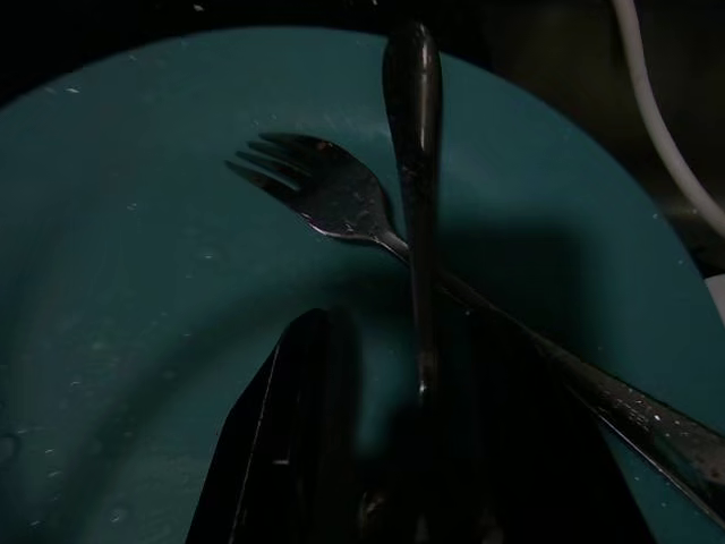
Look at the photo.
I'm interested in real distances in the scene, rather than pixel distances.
Work out how far the spot at (221, 441) is from the spot at (372, 341). No need to be exact. Don't use digits. Answer: Forty-six millimetres.
depth check: the spot at (231, 170) vs the spot at (74, 376), which is farther Answer: The spot at (231, 170).
Which is nearer to us in this shot, the spot at (65, 432) or the spot at (172, 146)? Answer: The spot at (65, 432).
